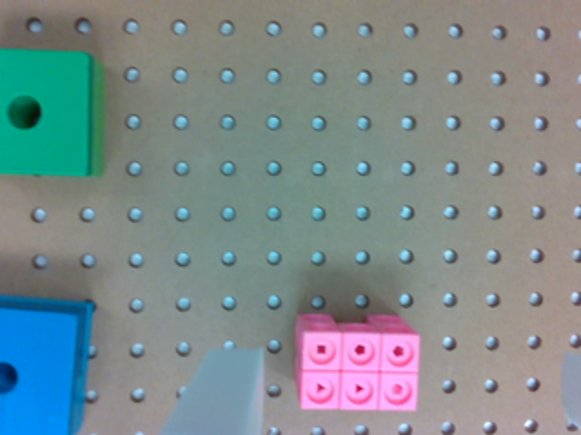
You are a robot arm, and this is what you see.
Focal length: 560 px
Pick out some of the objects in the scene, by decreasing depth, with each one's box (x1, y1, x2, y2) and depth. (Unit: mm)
pink plastic block: [379, 373, 418, 411]; 287 mm
pink plastic block: [367, 315, 421, 373]; 284 mm
pink plastic block: [340, 372, 379, 410]; 284 mm
pink plastic block: [296, 364, 341, 410]; 282 mm
pink plastic block: [338, 323, 381, 372]; 280 mm
blue block: [0, 295, 94, 435]; 279 mm
pink plastic block: [296, 314, 341, 372]; 278 mm
green block: [0, 49, 105, 176]; 271 mm

